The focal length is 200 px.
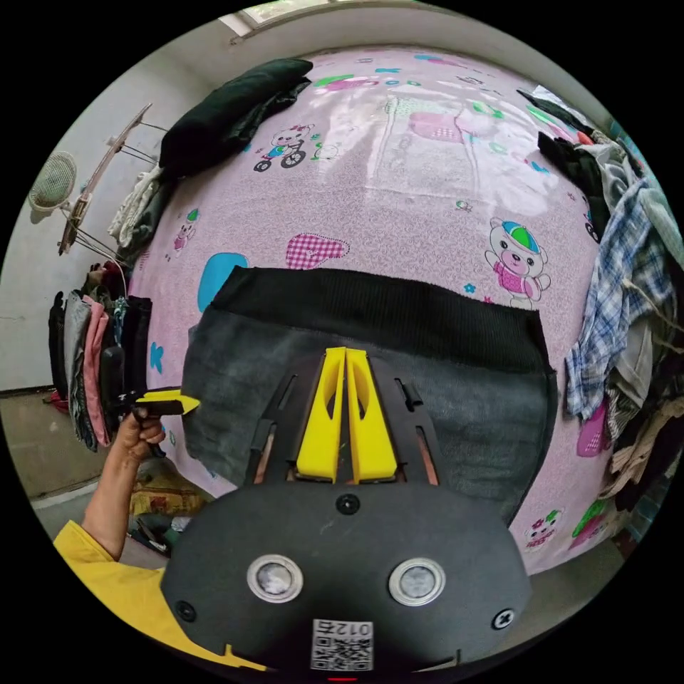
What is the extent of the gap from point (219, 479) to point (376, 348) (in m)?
0.50

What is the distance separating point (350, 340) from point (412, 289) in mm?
105

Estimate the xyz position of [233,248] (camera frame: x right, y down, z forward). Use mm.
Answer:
(-237, -214, 360)

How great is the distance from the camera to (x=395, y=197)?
0.896 feet

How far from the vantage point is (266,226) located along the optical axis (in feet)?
1.11

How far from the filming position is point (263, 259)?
0.34m

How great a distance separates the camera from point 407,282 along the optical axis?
0.25m

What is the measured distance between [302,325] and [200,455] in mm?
367

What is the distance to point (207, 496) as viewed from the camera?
15.70 inches

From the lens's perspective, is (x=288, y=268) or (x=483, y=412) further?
(x=288, y=268)

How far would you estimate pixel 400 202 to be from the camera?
0.27 metres

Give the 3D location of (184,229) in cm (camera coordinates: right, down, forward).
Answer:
(-48.3, -35.9, 42.3)

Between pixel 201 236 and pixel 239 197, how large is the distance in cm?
14.0

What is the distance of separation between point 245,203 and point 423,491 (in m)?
0.55

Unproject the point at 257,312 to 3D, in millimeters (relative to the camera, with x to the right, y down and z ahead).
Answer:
(-141, -58, 306)

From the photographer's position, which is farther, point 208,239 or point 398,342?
point 208,239

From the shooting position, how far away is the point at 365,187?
0.28 meters

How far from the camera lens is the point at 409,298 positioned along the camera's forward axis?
24.6cm

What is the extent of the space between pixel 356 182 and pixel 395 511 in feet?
1.39

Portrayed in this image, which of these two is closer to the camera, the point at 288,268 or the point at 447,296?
the point at 447,296

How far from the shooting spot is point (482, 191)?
0.772 ft
